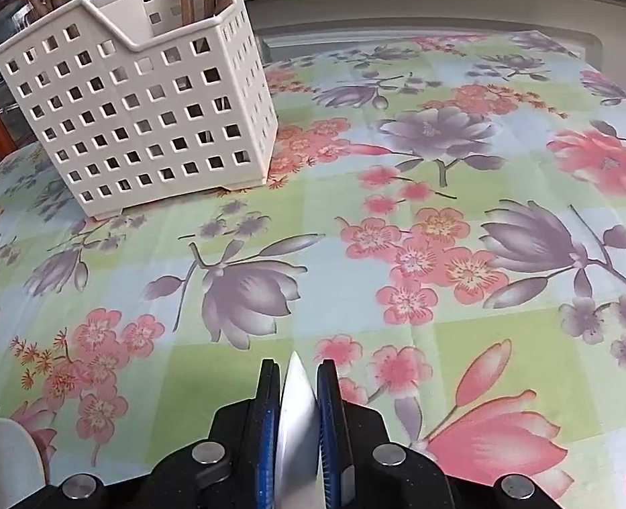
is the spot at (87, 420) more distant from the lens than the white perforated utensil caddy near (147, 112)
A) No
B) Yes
A
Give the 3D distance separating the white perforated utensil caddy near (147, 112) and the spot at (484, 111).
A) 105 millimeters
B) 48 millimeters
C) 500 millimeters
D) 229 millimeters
D
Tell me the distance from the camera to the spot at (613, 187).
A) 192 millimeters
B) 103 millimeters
A
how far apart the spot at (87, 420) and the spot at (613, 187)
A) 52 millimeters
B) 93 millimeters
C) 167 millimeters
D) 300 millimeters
D
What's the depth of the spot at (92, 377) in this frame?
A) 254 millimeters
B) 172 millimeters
B
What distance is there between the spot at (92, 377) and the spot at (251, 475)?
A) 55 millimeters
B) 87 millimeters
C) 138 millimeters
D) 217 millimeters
C
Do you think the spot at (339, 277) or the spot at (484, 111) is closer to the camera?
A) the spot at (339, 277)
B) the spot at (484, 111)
A
